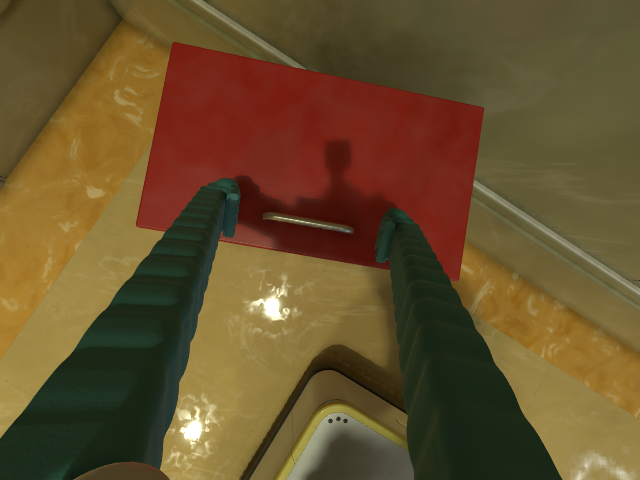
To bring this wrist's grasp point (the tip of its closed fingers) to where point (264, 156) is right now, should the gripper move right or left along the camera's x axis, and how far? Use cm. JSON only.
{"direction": "left", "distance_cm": 5.0}

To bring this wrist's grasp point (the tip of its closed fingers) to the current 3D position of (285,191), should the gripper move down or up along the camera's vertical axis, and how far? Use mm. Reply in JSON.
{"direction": "up", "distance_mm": 33}

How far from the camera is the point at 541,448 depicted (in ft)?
0.23

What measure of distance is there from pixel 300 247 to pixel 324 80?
0.19m

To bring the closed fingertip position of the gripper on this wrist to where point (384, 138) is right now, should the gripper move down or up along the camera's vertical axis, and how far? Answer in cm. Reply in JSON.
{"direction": "up", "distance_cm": 9.4}

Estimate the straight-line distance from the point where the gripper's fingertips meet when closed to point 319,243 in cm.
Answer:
5.3

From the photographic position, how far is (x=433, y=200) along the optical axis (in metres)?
0.36

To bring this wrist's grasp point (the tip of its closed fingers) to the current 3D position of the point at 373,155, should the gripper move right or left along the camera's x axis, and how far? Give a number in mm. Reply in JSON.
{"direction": "right", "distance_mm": 69}

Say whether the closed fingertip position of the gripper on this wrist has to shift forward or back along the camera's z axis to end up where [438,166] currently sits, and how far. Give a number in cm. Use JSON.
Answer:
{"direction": "forward", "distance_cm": 6.1}

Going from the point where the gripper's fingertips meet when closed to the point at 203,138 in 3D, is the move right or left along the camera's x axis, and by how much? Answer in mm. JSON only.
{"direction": "left", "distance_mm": 115}

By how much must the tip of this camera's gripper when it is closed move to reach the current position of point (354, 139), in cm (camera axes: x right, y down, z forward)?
(4.8, -9.2, 5.4)

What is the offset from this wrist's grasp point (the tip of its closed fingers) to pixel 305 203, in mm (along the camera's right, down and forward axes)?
(-6, -20, 47)

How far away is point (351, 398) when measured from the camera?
662 mm

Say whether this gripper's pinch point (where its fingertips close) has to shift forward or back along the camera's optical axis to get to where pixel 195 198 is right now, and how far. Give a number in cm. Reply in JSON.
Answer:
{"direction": "back", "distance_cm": 7.5}

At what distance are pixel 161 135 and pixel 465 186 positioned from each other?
337 mm

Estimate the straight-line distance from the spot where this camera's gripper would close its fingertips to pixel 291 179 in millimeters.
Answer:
69

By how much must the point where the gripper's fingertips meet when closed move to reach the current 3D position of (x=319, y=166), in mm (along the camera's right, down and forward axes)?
(9, -61, 50)

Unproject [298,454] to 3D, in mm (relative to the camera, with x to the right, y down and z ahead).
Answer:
(-40, 398, 597)

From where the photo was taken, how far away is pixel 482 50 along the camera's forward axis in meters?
0.36

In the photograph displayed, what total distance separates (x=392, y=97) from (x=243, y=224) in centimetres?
21.8
